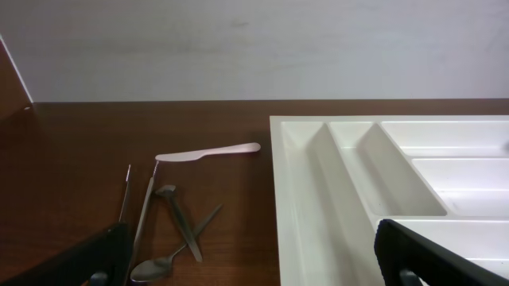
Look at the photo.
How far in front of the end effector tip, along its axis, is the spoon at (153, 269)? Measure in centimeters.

11 cm

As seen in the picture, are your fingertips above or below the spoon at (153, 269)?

Above

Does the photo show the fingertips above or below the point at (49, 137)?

Below

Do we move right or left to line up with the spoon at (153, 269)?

Left

